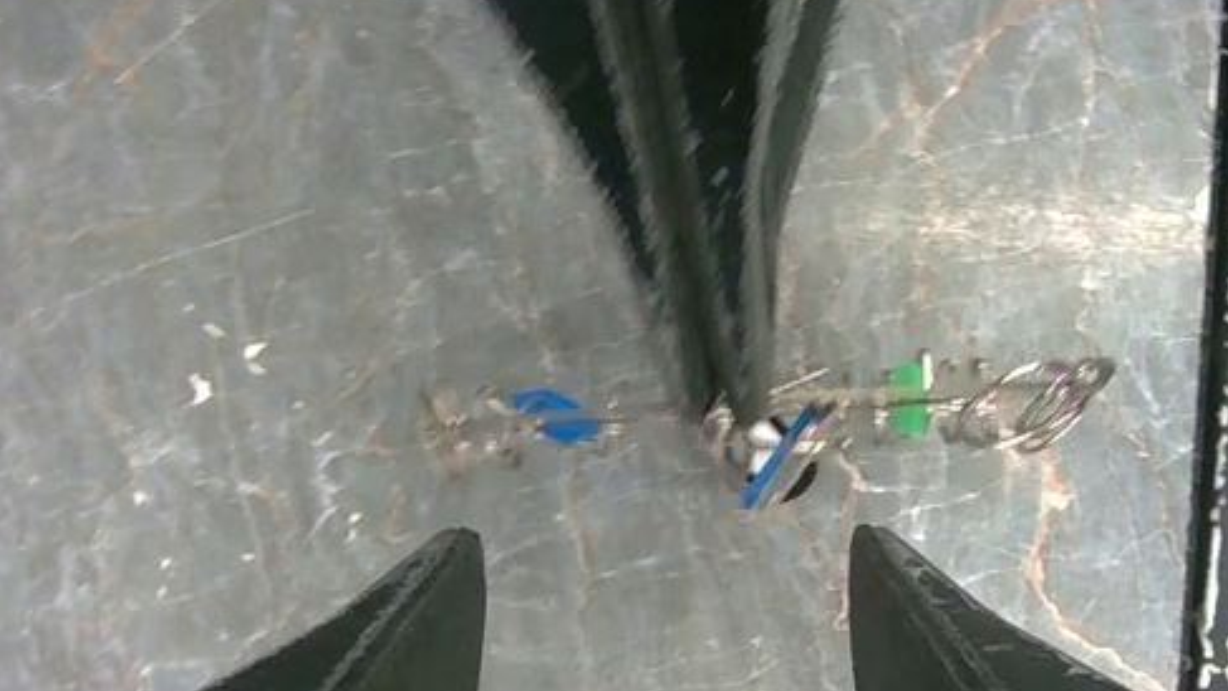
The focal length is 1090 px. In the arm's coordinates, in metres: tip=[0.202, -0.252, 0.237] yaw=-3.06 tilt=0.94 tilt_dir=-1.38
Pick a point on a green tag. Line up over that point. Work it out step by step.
Green tag: pixel (903, 387)
Where the gripper would land: (763, 495)
Offset right in the image ≈ 0.048 m
Offset up in the image ≈ 0.036 m
Image right, in the arm's axes = (cos(yaw), sin(yaw)) = (cos(-3.06), sin(-3.06)) = (-0.997, -0.082)
Image up, in the arm's axes = (-sin(yaw), cos(yaw)) = (0.082, -0.997)
Move = offset right * image right + offset up * image up = 0.048 * (-0.997, -0.082) + 0.036 * (0.082, -0.997) = (-0.045, -0.040) m
Goal = tip + move = (0.202, -0.252) + (-0.045, -0.040) = (0.157, -0.292) m
Length of the move = sqrt((-0.045)^2 + (-0.040)^2) = 0.060 m
Already lined up (within 0.02 m)? 0.060 >= 0.02, so no
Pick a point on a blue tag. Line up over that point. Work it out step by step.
Blue tag: pixel (550, 414)
Where the gripper would land: (763, 495)
Offset right in the image ≈ -0.074 m
Offset up in the image ≈ 0.028 m
Image right, in the arm's axes = (cos(yaw), sin(yaw)) = (cos(-3.06), sin(-3.06)) = (-0.997, -0.082)
Image up, in the arm's axes = (-sin(yaw), cos(yaw)) = (0.082, -0.997)
Move = offset right * image right + offset up * image up = -0.074 * (-0.997, -0.082) + 0.028 * (0.082, -0.997) = (0.076, -0.022) m
Goal = tip + move = (0.202, -0.252) + (0.076, -0.022) = (0.278, -0.274) m
Length of the move = sqrt(0.076^2 + (-0.022)^2) = 0.079 m
Already lined up (within 0.02 m)? 0.079 >= 0.02, so no
